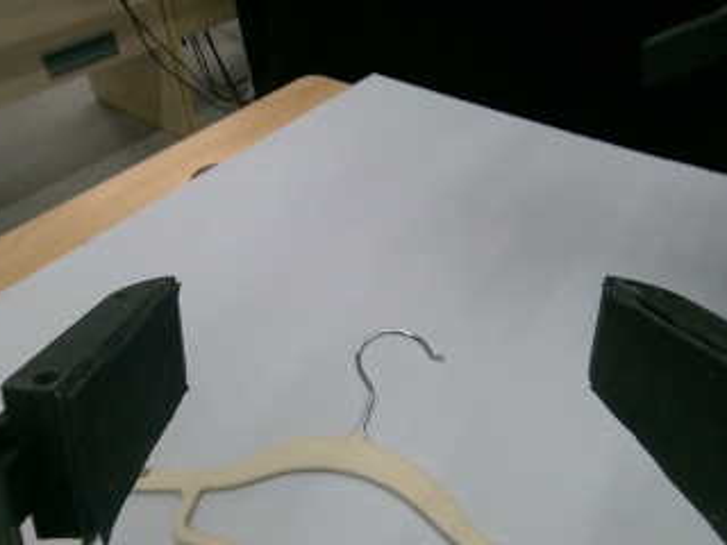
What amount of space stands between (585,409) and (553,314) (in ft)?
0.23

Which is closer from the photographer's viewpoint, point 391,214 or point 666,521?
point 666,521

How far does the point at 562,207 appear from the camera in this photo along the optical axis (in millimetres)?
419

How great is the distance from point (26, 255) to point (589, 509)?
44.1 cm

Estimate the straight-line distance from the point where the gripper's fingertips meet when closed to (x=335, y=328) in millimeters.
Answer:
212

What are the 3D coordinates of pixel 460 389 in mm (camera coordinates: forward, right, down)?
(293, 56, 69)

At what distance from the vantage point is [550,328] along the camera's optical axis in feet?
1.07

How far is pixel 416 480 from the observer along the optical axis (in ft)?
0.82

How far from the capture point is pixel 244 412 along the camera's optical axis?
278 millimetres

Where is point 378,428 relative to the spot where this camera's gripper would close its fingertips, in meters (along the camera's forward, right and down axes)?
(0.159, 0.004, 0.079)

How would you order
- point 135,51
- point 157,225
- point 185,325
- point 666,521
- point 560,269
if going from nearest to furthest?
point 666,521 → point 185,325 → point 560,269 → point 157,225 → point 135,51

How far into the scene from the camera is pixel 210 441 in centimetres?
26.4

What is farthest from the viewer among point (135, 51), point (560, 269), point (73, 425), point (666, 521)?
point (135, 51)

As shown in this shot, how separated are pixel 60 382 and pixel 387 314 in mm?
279

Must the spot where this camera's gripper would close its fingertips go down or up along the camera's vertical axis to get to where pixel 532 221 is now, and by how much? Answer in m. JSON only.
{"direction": "up", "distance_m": 0.049}

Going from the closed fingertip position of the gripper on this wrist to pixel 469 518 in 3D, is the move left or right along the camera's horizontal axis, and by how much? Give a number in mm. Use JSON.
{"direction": "right", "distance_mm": 47}

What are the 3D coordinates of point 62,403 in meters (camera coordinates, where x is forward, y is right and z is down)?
(0.059, -0.037, 0.016)

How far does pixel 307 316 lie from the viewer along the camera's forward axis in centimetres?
33.0

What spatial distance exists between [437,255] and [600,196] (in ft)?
0.55

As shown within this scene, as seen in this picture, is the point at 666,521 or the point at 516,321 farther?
the point at 516,321

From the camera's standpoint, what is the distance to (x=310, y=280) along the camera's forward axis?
354 millimetres

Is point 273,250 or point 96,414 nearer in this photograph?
point 96,414

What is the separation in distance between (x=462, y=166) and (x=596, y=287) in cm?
17.0

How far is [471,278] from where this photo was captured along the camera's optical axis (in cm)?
35.9

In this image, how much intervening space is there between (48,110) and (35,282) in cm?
189.4

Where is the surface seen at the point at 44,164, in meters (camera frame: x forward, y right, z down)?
(1.565, -1.056, -0.357)

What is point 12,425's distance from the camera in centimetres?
6.0
